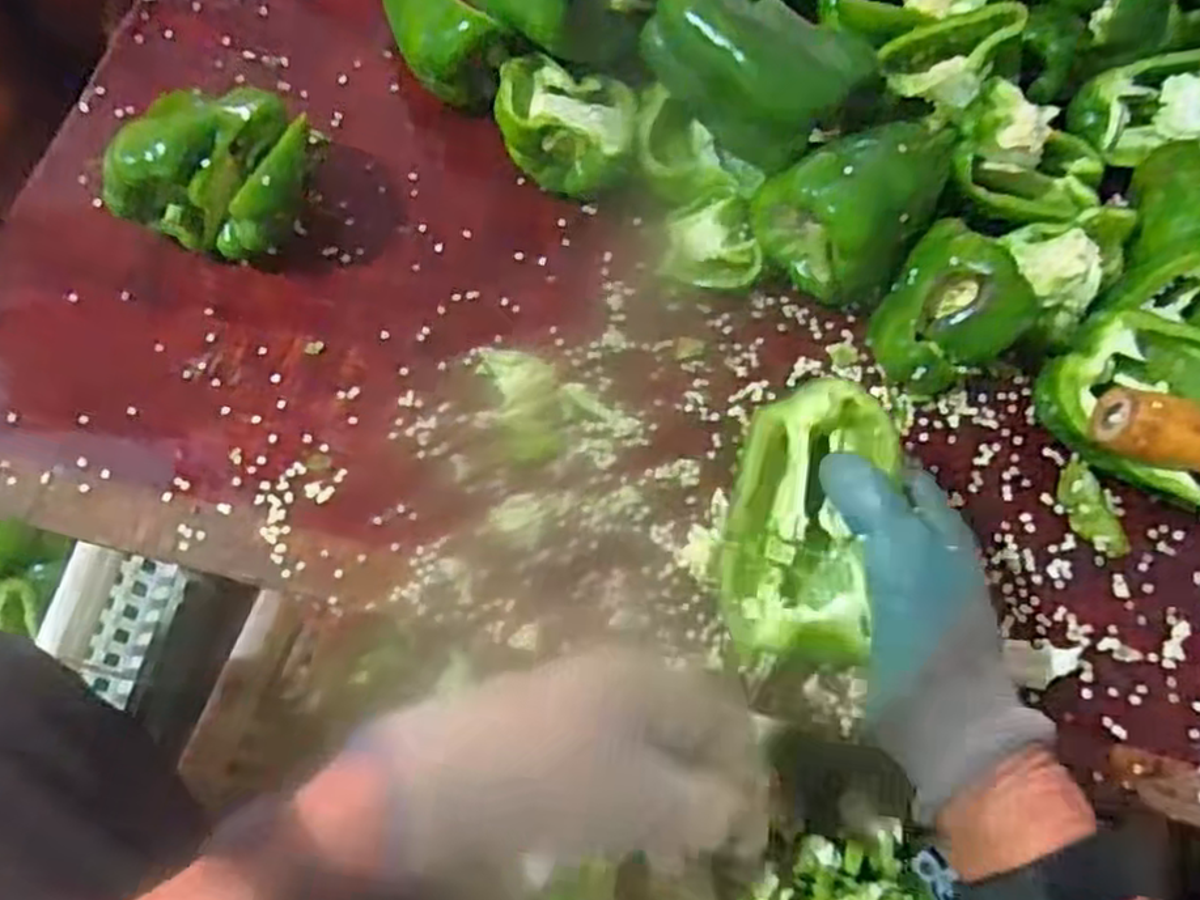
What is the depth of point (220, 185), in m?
0.45
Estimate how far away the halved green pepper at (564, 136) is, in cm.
51.2
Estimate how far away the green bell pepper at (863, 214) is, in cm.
47.4
